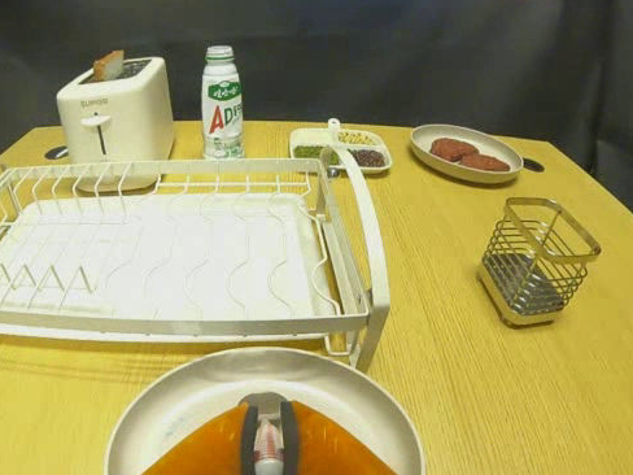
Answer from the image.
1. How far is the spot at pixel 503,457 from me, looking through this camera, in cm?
roughly 24.5cm
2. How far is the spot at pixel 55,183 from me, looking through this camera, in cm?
roughly 51.4cm
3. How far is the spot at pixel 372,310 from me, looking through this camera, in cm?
roughly 25.2cm
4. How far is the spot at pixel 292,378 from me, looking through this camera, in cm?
roughly 27.0cm
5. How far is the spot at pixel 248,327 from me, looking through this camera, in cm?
roughly 26.8cm
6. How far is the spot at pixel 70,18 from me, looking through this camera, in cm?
roughly 66.7cm
